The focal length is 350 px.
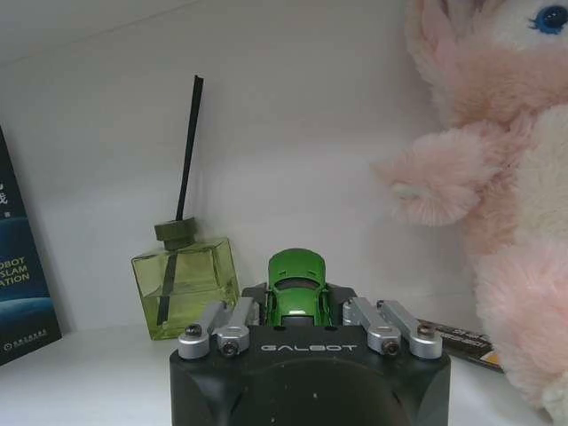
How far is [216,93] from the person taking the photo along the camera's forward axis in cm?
32.6

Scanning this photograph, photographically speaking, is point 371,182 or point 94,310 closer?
point 371,182

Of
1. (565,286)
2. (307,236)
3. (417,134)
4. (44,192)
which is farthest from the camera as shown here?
(44,192)

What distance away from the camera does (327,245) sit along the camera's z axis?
331 mm

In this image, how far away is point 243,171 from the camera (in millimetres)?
335

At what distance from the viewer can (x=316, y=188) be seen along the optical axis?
0.325 metres

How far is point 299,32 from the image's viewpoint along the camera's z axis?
0.993 ft

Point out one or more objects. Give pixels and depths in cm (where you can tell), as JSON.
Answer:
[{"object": "pink plush bear", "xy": [496, 204]}, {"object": "green diffuser bottle", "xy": [183, 282], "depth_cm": 31.7}, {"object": "tiny green toy car", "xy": [298, 286]}]

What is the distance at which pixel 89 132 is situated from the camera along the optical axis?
14.21 inches

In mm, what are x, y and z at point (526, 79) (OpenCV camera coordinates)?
(132, -73, 184)

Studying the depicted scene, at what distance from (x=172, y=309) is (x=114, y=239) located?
0.375ft

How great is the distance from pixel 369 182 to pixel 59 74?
33.3 cm

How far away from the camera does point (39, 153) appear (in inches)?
14.89

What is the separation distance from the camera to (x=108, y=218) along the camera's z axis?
374 mm

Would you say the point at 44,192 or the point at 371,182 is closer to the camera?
the point at 371,182

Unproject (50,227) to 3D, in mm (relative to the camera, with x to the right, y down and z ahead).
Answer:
(-261, 14, 392)

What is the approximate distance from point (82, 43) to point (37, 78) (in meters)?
0.065

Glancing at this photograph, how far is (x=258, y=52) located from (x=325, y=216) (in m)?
0.161
